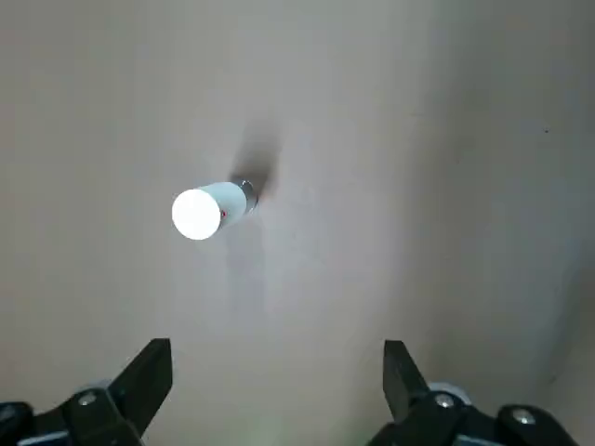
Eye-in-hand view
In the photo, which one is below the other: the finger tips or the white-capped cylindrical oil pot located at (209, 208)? the finger tips
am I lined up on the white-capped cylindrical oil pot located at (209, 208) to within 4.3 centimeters nope
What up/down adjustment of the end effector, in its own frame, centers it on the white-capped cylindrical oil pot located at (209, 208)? up: 40 millimeters
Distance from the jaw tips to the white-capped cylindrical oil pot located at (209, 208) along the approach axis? approximately 265 millimeters
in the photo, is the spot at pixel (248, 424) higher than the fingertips nope
